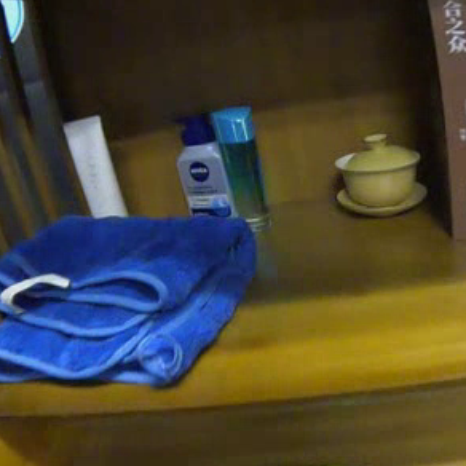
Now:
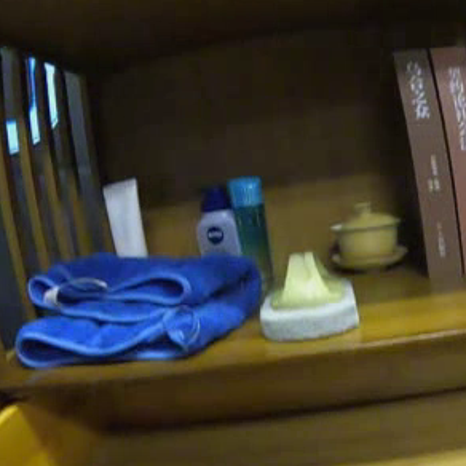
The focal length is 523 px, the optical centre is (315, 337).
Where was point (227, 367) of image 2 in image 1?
[217, 403]
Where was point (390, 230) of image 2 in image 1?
[408, 171]
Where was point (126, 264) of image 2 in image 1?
[96, 231]
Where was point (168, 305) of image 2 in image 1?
[143, 312]
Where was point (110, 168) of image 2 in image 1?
[71, 98]
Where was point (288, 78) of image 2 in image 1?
out of view
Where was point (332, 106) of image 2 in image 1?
[339, 15]
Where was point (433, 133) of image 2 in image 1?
out of view
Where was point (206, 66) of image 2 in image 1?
out of view
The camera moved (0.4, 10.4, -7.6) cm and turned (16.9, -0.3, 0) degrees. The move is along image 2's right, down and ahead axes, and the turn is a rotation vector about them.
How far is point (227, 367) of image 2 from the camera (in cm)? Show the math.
In image 1: (217, 403)
Lens distortion: too large to triangulate
Depth by eye: about 34.4 cm
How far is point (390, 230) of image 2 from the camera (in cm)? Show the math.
In image 1: (408, 171)
Lens distortion: too large to triangulate
Depth by eye: about 56.5 cm
